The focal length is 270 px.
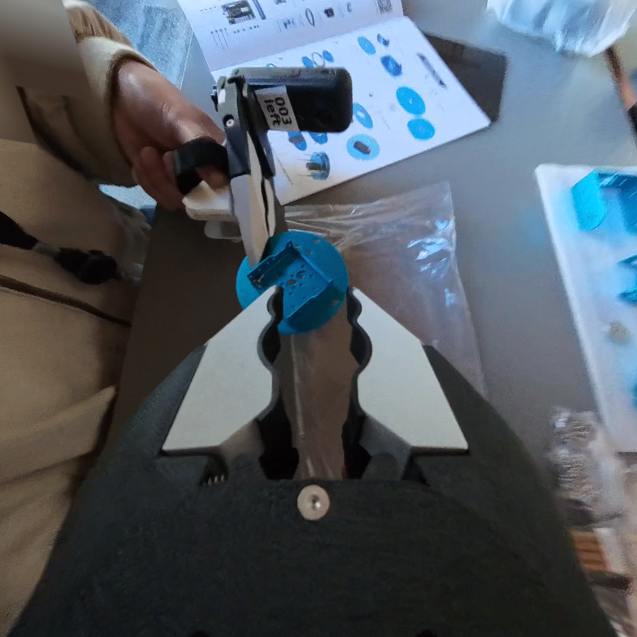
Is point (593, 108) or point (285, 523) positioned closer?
point (285, 523)

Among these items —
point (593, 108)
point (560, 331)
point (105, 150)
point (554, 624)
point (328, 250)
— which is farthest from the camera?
point (593, 108)

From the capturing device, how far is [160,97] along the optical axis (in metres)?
0.202

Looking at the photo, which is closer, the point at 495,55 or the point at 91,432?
the point at 91,432

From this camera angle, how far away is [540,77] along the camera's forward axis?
0.367 meters

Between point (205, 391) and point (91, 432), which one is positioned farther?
point (91, 432)

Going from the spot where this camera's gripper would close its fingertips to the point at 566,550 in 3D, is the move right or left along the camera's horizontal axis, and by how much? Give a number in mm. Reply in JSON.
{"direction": "right", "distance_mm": 44}

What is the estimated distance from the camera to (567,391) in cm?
25.3

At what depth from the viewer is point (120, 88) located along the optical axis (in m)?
0.206

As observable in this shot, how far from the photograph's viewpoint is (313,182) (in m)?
0.302

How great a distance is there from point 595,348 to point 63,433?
0.468m

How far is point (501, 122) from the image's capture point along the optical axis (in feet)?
1.118

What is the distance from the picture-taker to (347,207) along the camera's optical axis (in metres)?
0.294

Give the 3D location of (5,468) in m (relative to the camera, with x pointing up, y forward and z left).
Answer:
(-0.097, 0.173, 0.202)

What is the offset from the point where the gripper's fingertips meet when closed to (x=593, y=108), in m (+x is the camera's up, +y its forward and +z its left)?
(0.264, 0.204, -0.367)

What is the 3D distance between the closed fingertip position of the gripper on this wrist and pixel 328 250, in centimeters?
5.5

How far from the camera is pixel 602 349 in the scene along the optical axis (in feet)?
0.859

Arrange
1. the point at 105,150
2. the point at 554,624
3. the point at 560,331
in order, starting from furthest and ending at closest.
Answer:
the point at 560,331 > the point at 105,150 > the point at 554,624

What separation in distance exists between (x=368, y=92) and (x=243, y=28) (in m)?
0.176

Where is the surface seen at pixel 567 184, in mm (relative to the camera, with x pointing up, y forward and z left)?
(158, 315, -294)

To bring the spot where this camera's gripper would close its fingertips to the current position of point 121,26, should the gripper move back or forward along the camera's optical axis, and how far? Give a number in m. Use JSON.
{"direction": "forward", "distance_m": 1.253}

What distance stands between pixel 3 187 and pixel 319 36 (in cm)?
39.8

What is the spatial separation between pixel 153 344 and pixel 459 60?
525 mm

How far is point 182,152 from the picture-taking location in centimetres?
18.9

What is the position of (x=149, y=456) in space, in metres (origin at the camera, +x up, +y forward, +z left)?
(-0.031, 0.061, 0.039)

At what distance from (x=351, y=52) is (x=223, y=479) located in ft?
1.609

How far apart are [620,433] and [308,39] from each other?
1.848 feet
